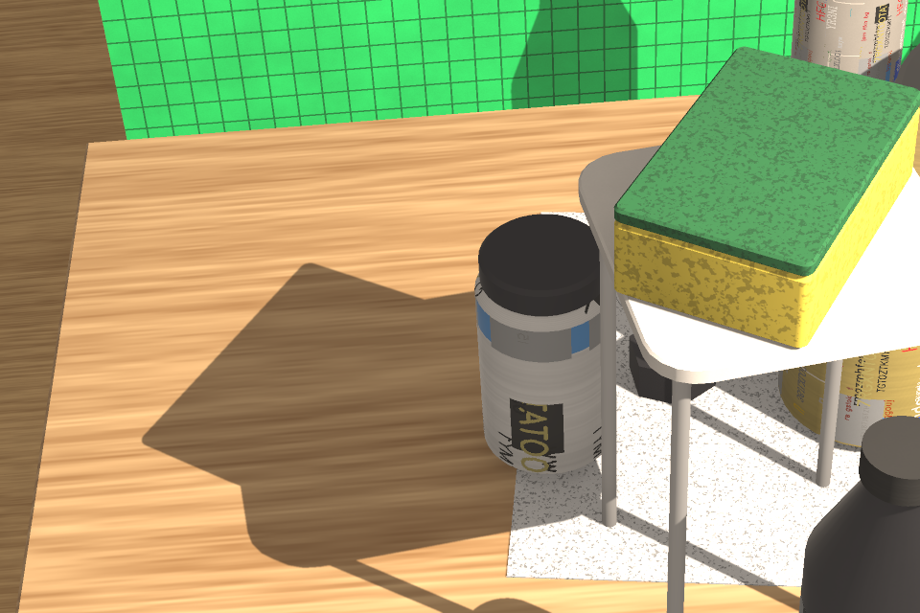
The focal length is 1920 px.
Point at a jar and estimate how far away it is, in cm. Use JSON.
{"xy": [540, 343], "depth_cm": 84.0}
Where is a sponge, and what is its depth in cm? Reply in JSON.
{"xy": [766, 194], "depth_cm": 66.7}
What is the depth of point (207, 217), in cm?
106.7
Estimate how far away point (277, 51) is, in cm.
130.5
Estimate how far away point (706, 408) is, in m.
0.930
